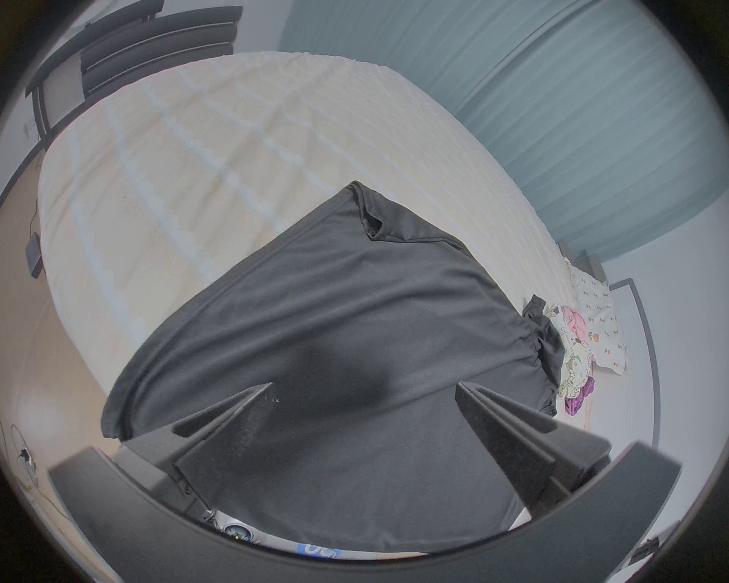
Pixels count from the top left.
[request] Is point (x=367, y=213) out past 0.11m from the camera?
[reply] yes
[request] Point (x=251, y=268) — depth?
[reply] 0.151m
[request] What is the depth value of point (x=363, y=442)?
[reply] 0.143m
